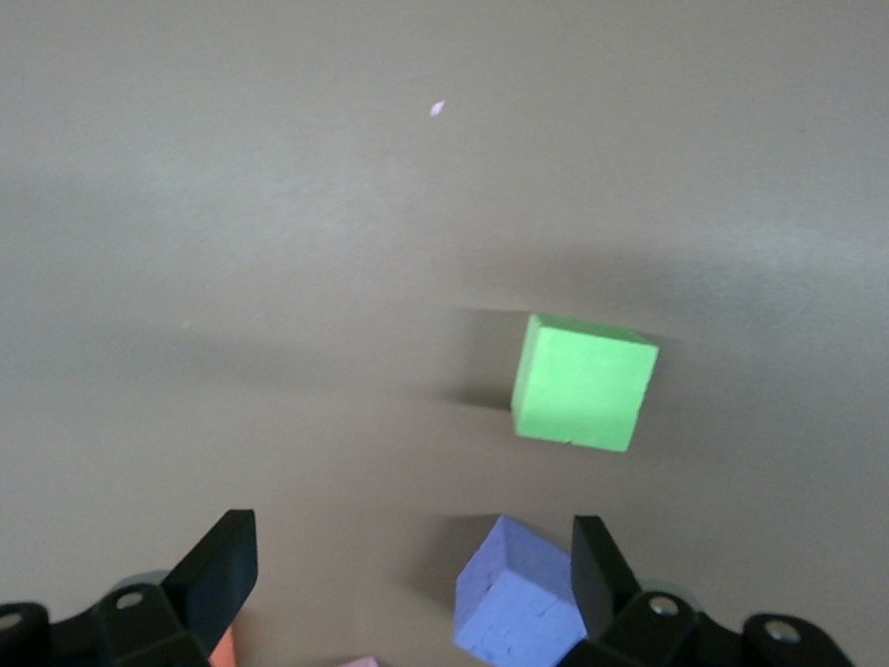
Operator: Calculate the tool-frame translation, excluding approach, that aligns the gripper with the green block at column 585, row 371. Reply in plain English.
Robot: In the tool frame, pointing the fingers straight at the green block at column 585, row 371 calls for a shift of 8.1 centimeters right and 3.5 centimeters up.
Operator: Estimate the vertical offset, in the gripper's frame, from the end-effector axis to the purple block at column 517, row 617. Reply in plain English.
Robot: For the arm to point straight at the purple block at column 517, row 617, its up/down shift in the gripper's own frame is 10.9 centimeters down.
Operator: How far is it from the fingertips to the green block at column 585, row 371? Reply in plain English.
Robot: Straight-line range from the fingertips to the green block at column 585, row 371: 14.7 centimeters.
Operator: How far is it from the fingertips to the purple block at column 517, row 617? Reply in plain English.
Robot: Straight-line range from the fingertips to the purple block at column 517, row 617: 18.0 centimeters.
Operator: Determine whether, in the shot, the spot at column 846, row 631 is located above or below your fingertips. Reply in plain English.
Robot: In the shot, the spot at column 846, row 631 is below the fingertips.
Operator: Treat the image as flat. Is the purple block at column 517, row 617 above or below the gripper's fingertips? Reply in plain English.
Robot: The purple block at column 517, row 617 appears below the gripper's fingertips in the image.
